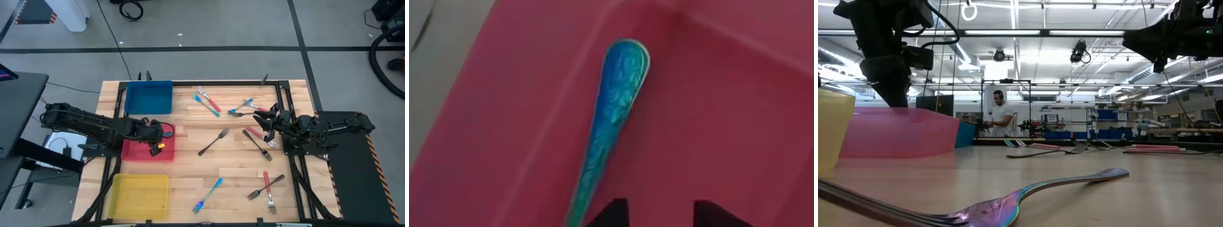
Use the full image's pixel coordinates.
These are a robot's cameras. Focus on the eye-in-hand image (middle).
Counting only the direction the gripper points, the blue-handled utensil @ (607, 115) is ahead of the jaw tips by 68 millimeters.
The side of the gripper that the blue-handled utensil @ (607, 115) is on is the left.
